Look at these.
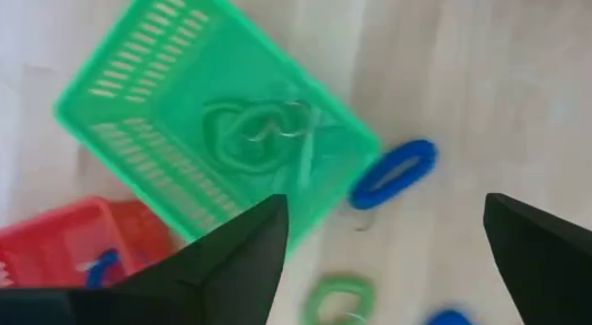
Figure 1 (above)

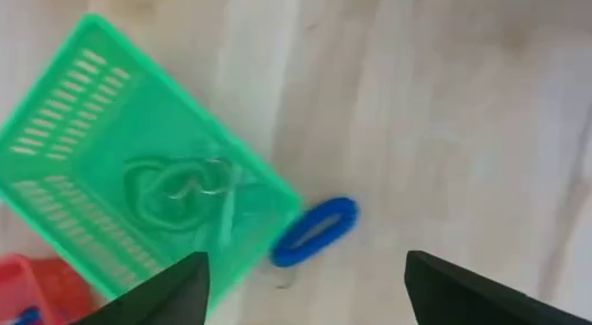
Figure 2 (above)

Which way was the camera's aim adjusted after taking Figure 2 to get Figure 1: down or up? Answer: down
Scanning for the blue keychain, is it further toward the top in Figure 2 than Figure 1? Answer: no
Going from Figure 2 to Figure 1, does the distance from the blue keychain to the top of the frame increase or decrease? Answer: decrease
